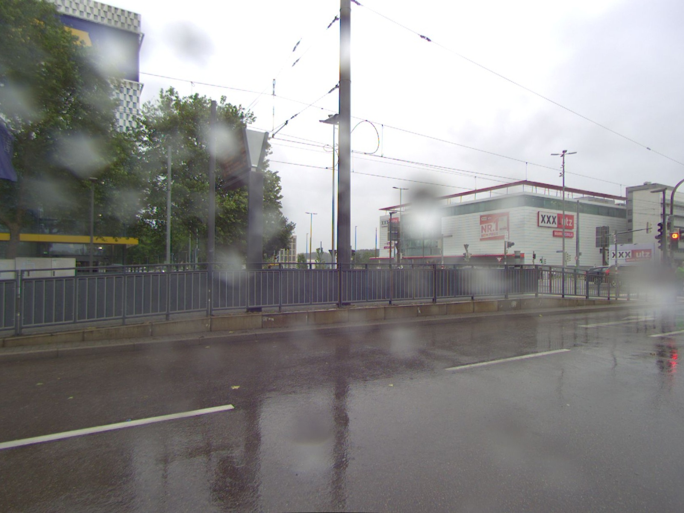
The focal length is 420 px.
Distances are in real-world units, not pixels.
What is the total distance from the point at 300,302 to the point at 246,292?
1314 millimetres

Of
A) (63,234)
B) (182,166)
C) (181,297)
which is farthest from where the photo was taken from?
(63,234)

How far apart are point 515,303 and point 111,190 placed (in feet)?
91.6

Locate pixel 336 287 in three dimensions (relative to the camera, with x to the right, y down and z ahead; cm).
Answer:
(-12, 67, 925)

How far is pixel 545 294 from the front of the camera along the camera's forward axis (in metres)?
13.2

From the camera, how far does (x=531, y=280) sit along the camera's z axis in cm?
1311

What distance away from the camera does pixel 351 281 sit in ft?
31.1

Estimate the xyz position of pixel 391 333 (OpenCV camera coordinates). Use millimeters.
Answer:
(1120, 1674, 9572)

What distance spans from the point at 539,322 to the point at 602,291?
3.88m

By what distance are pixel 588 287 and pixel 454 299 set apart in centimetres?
663

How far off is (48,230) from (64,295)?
49.6 metres

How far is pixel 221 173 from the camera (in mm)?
9526

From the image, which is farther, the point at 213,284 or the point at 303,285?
the point at 303,285

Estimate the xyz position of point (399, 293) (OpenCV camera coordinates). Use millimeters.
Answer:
(1386, 843, 10155)

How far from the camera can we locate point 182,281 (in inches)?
296

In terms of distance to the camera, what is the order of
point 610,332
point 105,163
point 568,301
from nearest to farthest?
point 568,301 < point 610,332 < point 105,163

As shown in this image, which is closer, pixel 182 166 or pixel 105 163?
pixel 105 163

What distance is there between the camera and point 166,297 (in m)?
7.37

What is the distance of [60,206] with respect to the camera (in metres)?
37.3

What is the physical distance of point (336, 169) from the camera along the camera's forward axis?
32.2 ft

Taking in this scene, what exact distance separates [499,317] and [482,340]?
115 cm

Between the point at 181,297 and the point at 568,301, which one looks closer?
the point at 181,297

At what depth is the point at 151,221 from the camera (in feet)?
120
